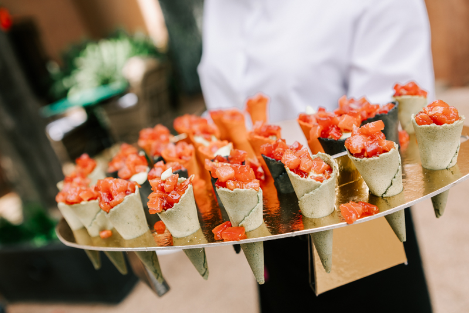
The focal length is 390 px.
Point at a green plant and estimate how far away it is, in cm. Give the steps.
Pixel: (98, 63)
Edge pixels: (53, 84), (150, 39)
Apparent span = sqrt((150 - 53)^2 + (84 - 39)^2) = 107 px
Actual span ≈ 47.7 cm
Depth = focal length * actual span / apparent span = 390 * 47.7 / 107 = 173.9 cm
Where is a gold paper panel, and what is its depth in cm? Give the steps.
Pixel: (359, 253)
Edge pixels: (314, 279), (395, 235)
Apparent span = sqrt((395 - 314)^2 + (279 - 235)^2) = 92 px
Actual span ≈ 6.5 cm
Depth = focal length * actual span / apparent span = 390 * 6.5 / 92 = 27.6 cm
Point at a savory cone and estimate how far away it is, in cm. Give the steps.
Pixel: (315, 191)
Edge pixels: (312, 218), (320, 152)
Apparent span = sqrt((320 - 312)^2 + (218 - 152)^2) = 66 px
Actual span ≈ 3.9 cm
Depth = focal length * actual span / apparent span = 390 * 3.9 / 66 = 23.0 cm
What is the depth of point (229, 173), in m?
0.237
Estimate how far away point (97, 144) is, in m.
1.661
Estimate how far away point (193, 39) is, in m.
1.954
